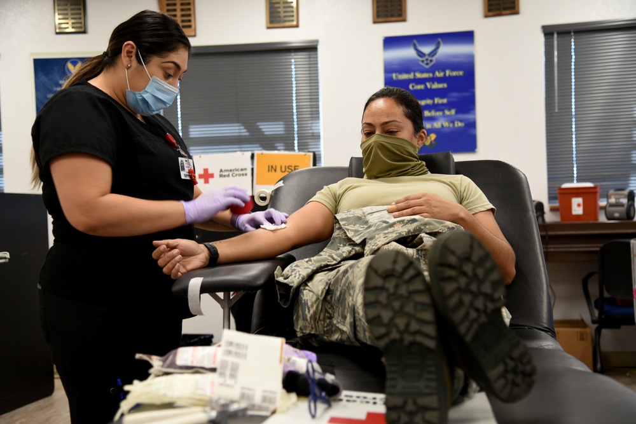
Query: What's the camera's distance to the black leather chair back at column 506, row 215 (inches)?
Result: Approximately 74.9 inches.
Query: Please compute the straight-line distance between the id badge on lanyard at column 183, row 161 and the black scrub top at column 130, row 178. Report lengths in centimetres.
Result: Estimated: 14.7 centimetres.
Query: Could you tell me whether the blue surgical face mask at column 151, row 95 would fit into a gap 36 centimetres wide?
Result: Yes.
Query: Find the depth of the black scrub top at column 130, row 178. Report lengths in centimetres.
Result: Close to 160.1 centimetres.
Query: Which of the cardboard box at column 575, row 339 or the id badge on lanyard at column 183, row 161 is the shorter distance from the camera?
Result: Looks like the id badge on lanyard.
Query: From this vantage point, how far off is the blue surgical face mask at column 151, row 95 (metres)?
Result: Roughly 1.670 metres from the viewpoint.
